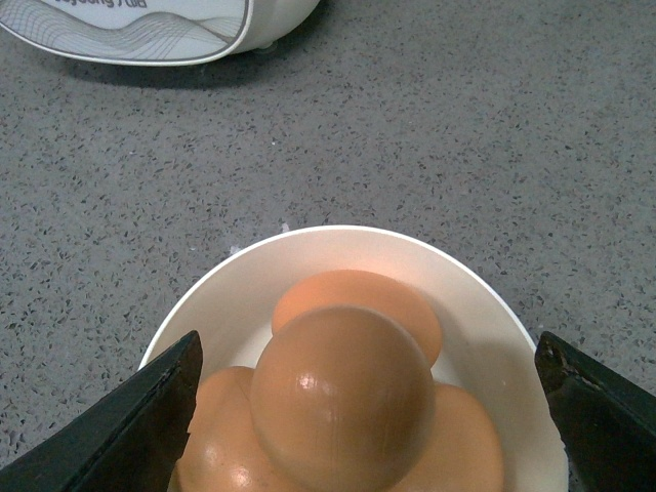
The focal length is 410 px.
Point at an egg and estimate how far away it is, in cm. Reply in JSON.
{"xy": [342, 400], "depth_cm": 7.7}
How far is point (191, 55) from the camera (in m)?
0.206
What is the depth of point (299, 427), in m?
0.080
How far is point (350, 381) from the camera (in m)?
0.077
